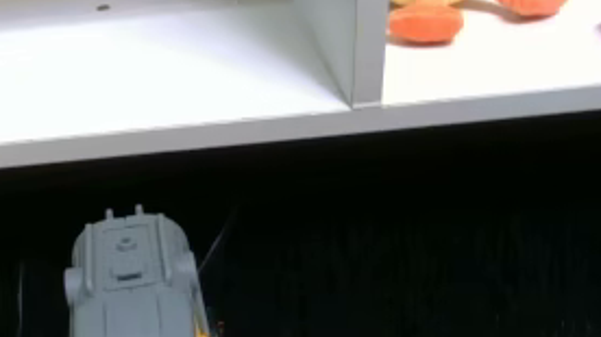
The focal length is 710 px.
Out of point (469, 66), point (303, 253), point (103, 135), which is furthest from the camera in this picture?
point (303, 253)

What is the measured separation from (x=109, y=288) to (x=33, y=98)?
0.116m

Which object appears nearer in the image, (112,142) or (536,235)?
(112,142)

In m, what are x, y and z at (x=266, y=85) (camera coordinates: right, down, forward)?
(-0.016, -0.036, 0.316)

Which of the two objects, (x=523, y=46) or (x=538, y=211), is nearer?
(x=523, y=46)

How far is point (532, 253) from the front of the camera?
370mm

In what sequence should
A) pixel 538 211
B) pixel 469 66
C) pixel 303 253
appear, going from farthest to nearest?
pixel 538 211
pixel 303 253
pixel 469 66

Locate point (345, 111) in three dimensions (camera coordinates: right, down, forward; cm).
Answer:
(1.6, -2.3, 29.5)

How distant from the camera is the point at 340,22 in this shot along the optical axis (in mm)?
300

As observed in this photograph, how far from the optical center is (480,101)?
0.305 metres

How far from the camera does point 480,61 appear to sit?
0.332 meters

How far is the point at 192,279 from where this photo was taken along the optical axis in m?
0.254

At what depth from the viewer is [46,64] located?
34.5 centimetres

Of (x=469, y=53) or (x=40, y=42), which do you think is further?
(x=40, y=42)

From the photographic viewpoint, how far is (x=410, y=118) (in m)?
0.302

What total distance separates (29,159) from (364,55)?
143 millimetres

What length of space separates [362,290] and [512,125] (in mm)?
183

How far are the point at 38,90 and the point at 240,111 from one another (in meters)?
0.100

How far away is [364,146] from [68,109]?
0.678 feet

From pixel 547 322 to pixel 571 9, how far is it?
0.510ft

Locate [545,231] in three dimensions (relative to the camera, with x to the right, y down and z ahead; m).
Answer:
(0.120, 0.033, 0.386)

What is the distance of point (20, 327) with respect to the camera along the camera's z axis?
1.035 ft

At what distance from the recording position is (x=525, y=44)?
0.347 meters
